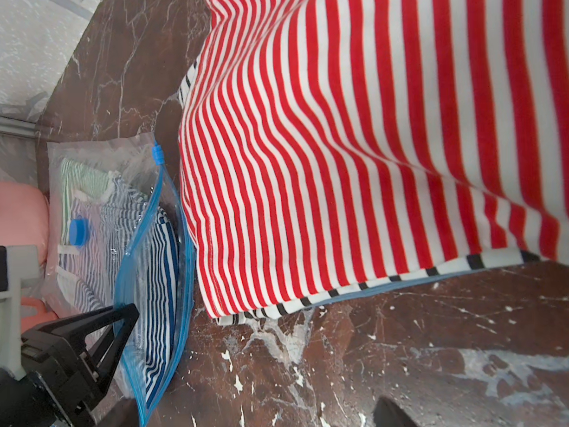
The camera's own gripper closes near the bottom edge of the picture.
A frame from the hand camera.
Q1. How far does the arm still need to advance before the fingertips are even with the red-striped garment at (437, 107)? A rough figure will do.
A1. 6 centimetres

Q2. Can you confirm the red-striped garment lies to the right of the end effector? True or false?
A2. true

